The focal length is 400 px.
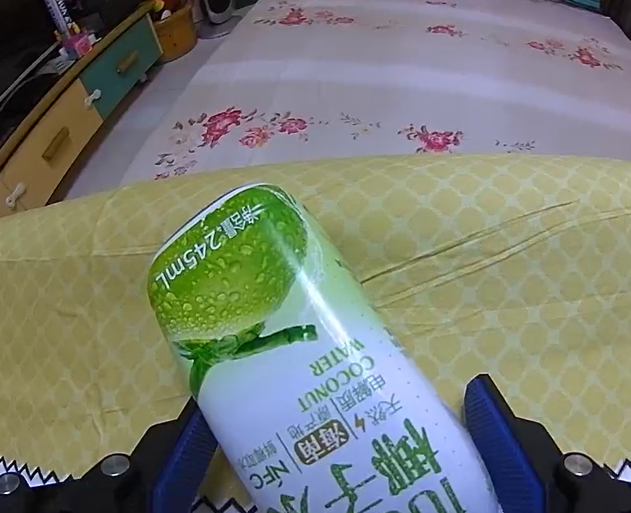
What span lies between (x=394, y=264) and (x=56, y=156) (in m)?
1.466

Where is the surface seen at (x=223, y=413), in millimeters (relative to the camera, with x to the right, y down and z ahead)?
(-21, 35, 85)

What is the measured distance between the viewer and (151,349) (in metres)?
0.121

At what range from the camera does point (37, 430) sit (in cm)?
11.5

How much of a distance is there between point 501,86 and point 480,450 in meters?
1.217

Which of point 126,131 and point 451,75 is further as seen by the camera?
point 126,131

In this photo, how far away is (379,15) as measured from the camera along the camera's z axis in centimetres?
138.6

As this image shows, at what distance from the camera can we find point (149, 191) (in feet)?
0.526

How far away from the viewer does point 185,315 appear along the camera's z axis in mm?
93

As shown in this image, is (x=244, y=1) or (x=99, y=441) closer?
(x=99, y=441)

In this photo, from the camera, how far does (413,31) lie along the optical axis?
1277 millimetres

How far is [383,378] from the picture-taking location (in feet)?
0.274

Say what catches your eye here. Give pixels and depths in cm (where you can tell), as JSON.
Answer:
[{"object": "coconut water bottle", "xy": [325, 407]}, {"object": "counter", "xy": [572, 297], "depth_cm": 10.9}]

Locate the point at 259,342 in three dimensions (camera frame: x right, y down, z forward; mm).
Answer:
(-12, 19, 87)

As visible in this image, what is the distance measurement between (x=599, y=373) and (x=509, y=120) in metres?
1.026

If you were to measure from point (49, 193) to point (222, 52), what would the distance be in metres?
0.816

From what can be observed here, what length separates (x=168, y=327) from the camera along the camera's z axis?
0.310 ft

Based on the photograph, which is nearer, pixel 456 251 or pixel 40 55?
pixel 456 251
